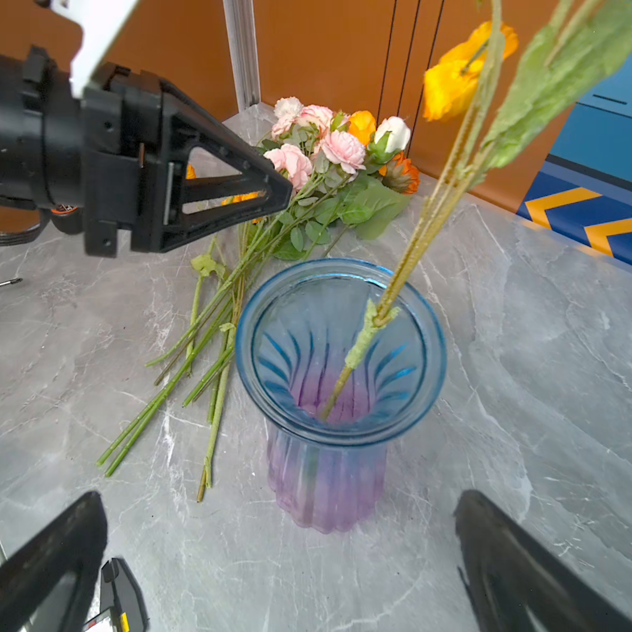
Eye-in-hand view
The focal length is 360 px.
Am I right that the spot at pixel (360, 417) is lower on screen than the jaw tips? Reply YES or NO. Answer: NO.
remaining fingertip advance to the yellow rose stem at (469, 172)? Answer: Projected onto the approach axis, the distance from the fingertips to the yellow rose stem at (469, 172) comes to 9.6 centimeters.
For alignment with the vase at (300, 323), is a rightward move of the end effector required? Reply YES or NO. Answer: YES
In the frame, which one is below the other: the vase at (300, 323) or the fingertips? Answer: The fingertips appear below the vase at (300, 323) in the frame.
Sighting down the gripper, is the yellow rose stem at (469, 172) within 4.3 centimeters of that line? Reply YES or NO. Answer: NO
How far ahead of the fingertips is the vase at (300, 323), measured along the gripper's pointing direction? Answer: Ignoring sideways offset, the vase at (300, 323) is ahead of the fingertips along the gripper's axis by 12.2 centimeters.
